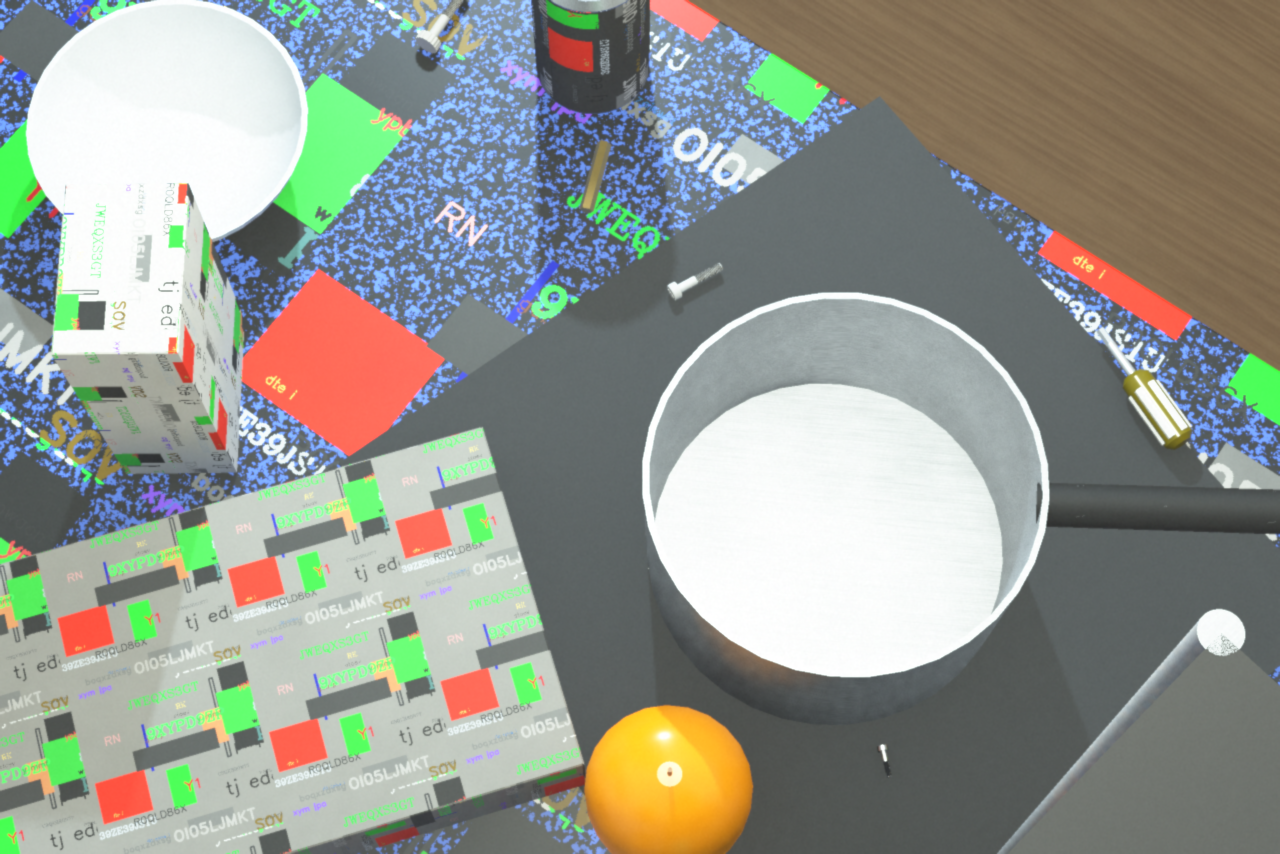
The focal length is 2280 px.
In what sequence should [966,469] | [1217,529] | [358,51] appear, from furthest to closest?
[358,51], [966,469], [1217,529]

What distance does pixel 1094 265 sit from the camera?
1289 millimetres

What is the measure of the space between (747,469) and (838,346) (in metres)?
0.086

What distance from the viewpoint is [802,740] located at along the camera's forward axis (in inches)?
46.90

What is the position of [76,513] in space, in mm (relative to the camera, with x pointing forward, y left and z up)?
(1236, 306, -47)

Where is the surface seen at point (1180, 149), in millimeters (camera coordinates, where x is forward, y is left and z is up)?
(2113, -501, 257)

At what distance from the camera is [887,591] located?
1215 millimetres

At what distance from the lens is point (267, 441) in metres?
1.250

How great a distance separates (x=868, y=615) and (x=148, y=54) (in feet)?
1.709

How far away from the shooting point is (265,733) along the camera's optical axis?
1.141 meters

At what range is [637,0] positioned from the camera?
1223 millimetres

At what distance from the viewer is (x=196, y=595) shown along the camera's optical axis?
3.824 ft

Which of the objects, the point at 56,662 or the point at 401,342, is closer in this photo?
the point at 56,662

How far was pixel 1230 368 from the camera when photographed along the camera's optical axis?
49.89 inches

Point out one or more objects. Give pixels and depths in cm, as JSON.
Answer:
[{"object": "bolt", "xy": [692, 281], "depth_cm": 127.5}, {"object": "screwdriver", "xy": [1151, 401], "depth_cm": 124.0}]

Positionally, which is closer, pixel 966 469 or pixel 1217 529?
pixel 1217 529

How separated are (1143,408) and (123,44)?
60.9 centimetres

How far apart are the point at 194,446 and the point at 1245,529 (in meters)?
0.539
